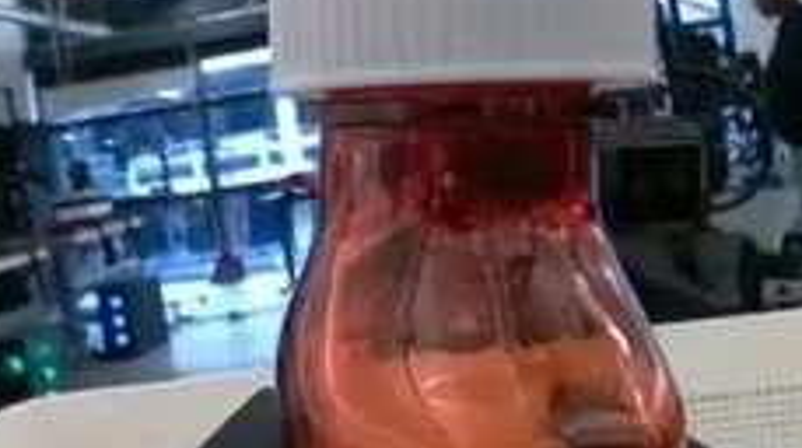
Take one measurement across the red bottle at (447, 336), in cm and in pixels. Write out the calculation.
Actual span ≈ 2.7 cm
Opposite edges: (284, 341), (648, 332)
Apparent span = √((648 − 284)² + (341 − 332)²) = 364 px
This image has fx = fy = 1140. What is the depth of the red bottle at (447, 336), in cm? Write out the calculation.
Depth = focal length × actual span / apparent span = 1140 × 2.7 / 364 = 8.5 cm
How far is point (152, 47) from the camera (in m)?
5.486
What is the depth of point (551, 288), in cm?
8.3
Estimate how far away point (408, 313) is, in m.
0.082
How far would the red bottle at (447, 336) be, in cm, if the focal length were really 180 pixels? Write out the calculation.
Depth = focal length × actual span / apparent span = 180 × 2.7 / 364 = 1.3 cm
